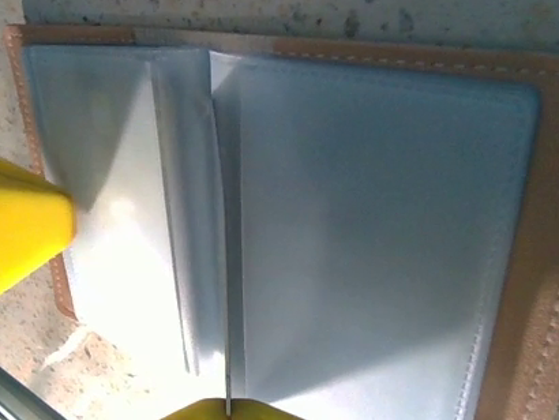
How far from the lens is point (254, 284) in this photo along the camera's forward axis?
0.131 metres

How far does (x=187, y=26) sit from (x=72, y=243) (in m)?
0.084

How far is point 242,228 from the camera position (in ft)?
0.415

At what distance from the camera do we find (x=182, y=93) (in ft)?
0.392

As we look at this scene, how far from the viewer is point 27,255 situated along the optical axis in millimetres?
138

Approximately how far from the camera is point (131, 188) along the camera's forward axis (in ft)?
0.458

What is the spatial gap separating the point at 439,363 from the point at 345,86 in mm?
57

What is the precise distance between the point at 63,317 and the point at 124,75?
131mm

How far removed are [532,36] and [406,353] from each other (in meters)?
0.063

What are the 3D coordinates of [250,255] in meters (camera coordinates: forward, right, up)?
(0.128, -0.007, -0.011)

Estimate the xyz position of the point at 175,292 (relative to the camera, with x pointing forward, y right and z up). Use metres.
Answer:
(0.146, -0.029, -0.023)

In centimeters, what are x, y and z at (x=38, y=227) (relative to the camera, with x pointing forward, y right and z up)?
(14.0, -6.6, -0.5)

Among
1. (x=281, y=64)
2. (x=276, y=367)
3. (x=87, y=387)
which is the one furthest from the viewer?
(x=87, y=387)

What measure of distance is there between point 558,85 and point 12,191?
12.1cm

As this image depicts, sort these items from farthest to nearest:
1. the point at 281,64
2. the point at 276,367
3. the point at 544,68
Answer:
the point at 276,367, the point at 281,64, the point at 544,68

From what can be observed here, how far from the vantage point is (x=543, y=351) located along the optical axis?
93 mm

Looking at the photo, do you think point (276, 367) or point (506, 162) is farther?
point (276, 367)

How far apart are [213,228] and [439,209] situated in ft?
0.187

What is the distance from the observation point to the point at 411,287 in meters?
0.106

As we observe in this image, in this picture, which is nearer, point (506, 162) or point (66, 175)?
point (506, 162)

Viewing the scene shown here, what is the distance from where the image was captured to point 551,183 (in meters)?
0.086

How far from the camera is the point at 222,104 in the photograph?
0.118m

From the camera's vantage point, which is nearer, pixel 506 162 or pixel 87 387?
pixel 506 162
